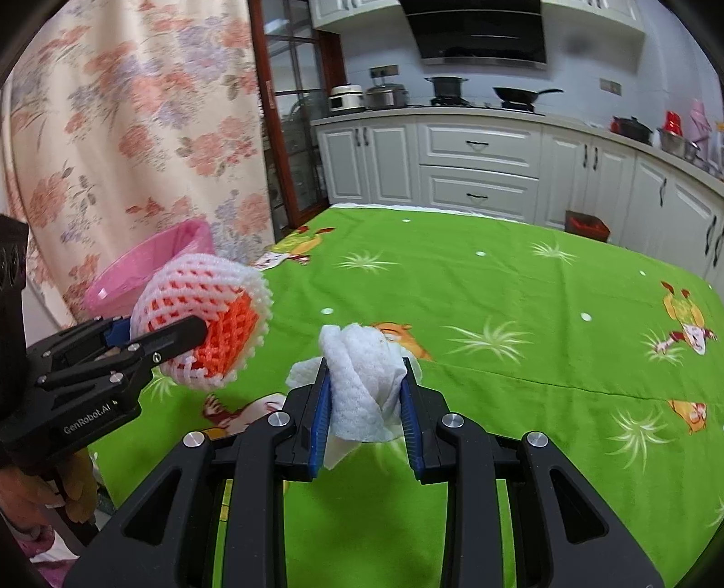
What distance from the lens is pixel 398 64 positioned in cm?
163.1

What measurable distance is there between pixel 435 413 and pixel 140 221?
660mm

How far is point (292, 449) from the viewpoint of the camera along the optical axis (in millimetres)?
66

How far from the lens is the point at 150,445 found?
175 millimetres

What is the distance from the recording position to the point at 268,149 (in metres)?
1.774

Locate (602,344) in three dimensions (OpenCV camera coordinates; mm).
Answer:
(227, 47, 189)

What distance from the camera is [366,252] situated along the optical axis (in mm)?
377

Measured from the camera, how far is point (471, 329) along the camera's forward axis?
23.9cm

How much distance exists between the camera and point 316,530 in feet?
0.409

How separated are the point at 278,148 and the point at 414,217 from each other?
171.9 cm

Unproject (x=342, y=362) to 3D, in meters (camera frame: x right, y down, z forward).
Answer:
(-0.007, 0.026, 0.106)

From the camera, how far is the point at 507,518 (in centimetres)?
10.7

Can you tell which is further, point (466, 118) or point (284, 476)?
point (466, 118)

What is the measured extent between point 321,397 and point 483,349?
0.174 meters

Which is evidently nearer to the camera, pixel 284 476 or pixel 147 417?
pixel 284 476

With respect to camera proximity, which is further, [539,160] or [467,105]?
[467,105]

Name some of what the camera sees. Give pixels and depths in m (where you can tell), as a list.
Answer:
- net (212, 317)
- crumpled white paper towel (362, 385): 0.103 m

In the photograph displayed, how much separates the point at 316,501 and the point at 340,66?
2.686m
